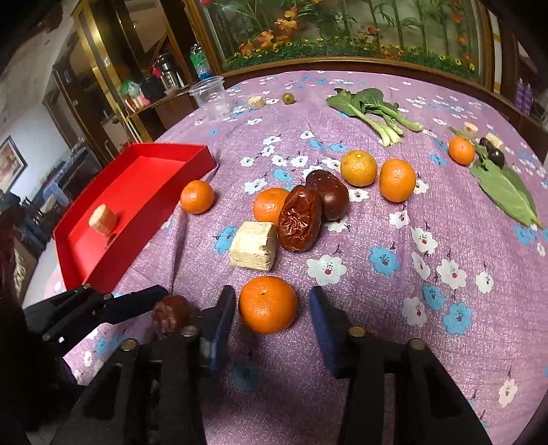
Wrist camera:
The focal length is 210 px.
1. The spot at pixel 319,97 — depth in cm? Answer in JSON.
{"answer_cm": 33.3}
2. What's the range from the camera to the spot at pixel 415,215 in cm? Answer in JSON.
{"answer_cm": 14.3}
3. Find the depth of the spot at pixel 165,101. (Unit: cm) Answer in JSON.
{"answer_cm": 121.0}
